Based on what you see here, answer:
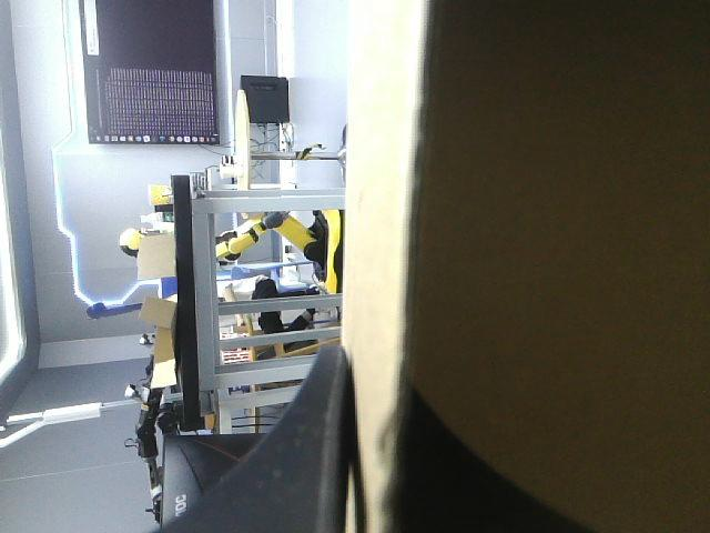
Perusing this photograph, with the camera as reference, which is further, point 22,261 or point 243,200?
point 22,261

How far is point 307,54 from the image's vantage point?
4976 mm

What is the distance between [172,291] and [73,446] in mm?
2456

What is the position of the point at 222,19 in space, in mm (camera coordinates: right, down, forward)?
(-1204, -2065, 5192)

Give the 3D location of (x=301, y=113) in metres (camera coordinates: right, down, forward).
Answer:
(-0.461, -1.168, 5.115)

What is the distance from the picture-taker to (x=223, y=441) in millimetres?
1771

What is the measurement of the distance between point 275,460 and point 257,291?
3.449 meters

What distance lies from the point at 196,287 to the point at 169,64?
13.092 feet

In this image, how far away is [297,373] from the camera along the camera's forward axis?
189.9 centimetres

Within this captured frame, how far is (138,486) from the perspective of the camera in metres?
3.437

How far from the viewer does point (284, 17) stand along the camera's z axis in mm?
5322

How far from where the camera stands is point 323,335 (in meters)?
3.022

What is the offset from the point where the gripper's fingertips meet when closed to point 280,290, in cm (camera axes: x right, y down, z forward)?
(-46.3, 30.6, 346.9)

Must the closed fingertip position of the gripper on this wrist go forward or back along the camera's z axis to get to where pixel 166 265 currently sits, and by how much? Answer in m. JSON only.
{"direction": "forward", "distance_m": 1.625}

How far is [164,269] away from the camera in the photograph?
174.4cm

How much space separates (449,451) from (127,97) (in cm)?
557.9

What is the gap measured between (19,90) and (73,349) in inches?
94.61

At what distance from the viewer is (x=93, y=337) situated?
5344mm

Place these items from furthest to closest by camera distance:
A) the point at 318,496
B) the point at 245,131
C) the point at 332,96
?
the point at 332,96 → the point at 245,131 → the point at 318,496

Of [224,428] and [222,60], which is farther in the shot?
[222,60]

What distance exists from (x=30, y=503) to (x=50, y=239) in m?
2.549

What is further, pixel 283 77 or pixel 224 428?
pixel 283 77

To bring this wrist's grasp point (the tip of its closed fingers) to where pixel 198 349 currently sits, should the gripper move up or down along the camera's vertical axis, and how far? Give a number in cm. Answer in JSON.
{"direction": "down", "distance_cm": 32.6}

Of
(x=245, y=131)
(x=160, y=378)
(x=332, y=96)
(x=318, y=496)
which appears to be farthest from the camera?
(x=332, y=96)

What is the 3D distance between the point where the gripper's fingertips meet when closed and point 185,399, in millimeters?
1801

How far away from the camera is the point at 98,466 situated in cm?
358.2

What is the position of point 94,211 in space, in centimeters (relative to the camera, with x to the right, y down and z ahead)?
(-238.6, -25.7, 515.8)
